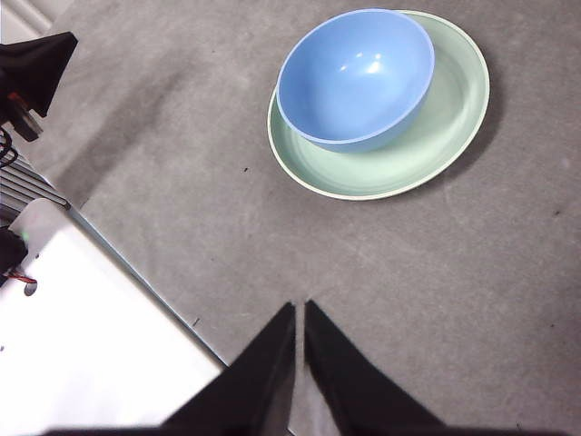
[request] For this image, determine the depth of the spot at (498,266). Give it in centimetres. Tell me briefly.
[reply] I'd estimate 30.8 cm.
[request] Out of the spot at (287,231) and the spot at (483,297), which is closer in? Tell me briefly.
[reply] The spot at (483,297) is nearer.
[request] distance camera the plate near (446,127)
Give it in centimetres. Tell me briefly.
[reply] I'd estimate 35.7 cm.
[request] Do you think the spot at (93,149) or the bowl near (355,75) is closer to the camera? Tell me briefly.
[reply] The bowl near (355,75) is the nearer one.
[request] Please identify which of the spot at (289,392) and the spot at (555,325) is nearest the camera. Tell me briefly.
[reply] The spot at (289,392).
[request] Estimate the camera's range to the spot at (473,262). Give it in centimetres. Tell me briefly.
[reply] Around 31.4 cm.
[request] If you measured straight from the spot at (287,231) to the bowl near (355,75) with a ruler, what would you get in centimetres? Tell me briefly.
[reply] Straight line: 16.6 cm.
